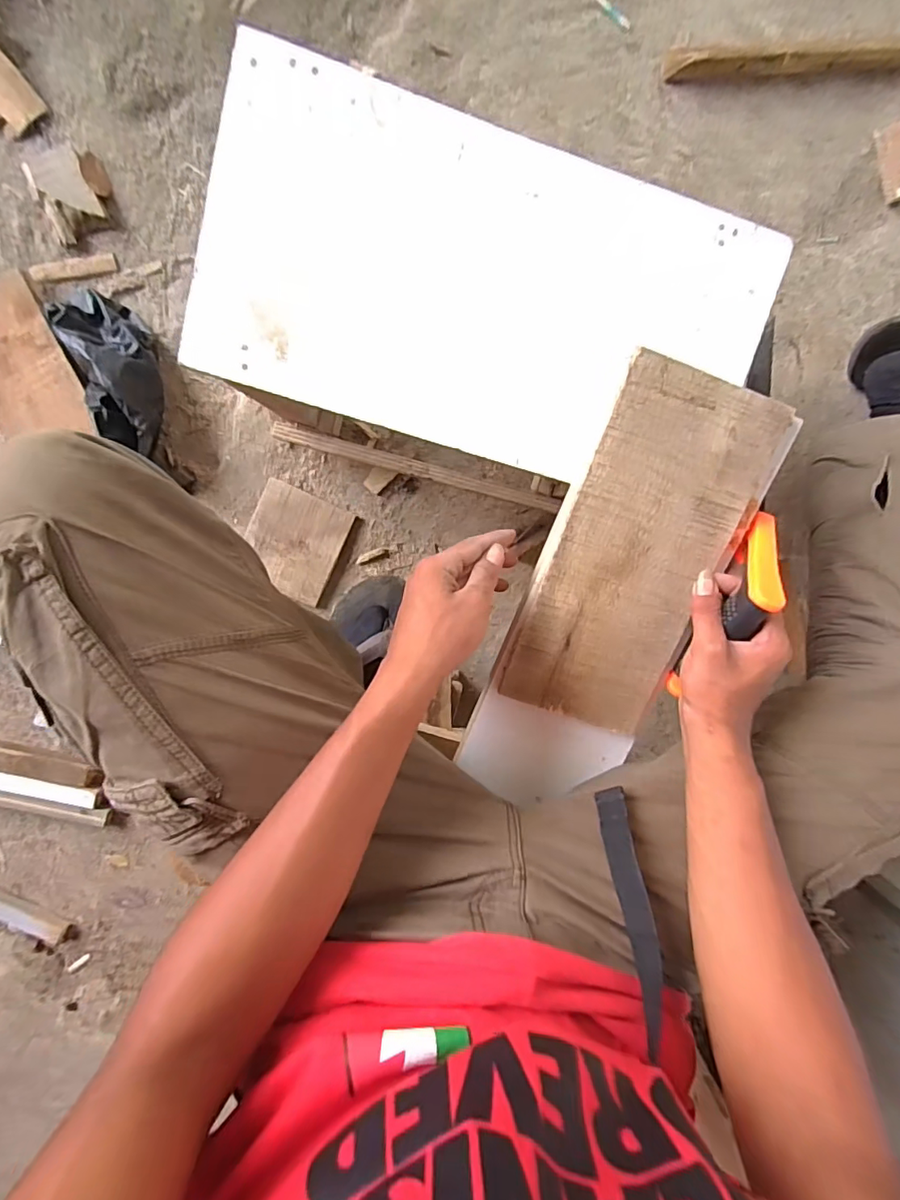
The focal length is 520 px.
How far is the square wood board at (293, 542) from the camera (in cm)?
65.9
